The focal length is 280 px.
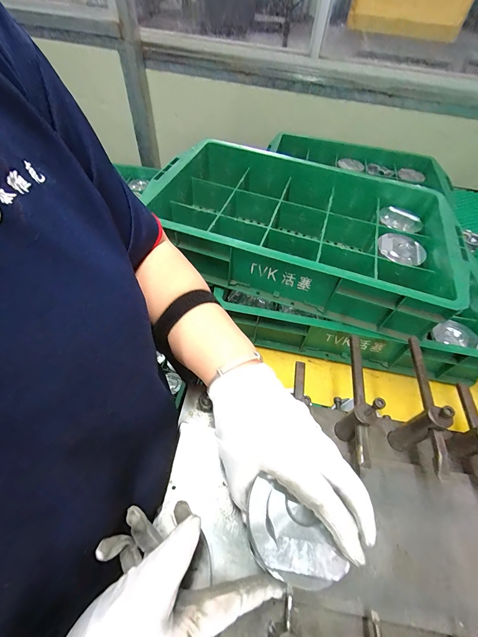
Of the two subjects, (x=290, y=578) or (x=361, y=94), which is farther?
(x=361, y=94)

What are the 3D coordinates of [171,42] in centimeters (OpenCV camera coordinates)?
(-25.5, -104.2, 107.7)

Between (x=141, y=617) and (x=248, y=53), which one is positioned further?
(x=248, y=53)

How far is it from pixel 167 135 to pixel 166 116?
0.224 ft

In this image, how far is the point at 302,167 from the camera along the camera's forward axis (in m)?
0.599

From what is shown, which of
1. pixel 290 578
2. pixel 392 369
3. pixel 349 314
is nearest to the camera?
pixel 290 578

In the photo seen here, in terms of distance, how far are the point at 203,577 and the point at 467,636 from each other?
21.4cm

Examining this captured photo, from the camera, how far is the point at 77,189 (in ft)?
0.607

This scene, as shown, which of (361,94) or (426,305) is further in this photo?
(361,94)

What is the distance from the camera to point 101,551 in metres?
0.203

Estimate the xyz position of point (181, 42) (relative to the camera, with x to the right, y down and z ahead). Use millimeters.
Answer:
(-216, -1036, 1069)

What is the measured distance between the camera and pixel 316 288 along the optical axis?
17.19 inches

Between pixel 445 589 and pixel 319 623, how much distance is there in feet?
0.367

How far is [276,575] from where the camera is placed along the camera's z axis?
8.43 inches

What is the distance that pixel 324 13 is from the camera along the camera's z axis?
0.954 metres

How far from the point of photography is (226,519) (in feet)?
0.855

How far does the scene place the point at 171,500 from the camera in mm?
264

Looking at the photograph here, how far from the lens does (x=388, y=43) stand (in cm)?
102.9

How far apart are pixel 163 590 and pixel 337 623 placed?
0.157m

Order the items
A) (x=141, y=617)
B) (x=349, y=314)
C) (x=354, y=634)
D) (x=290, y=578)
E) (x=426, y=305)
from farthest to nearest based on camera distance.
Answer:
(x=349, y=314) > (x=426, y=305) > (x=354, y=634) > (x=290, y=578) > (x=141, y=617)

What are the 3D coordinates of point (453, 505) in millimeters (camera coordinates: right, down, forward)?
(212, 184, 281)

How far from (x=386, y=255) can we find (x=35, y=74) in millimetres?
487

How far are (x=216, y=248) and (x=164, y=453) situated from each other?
0.282m
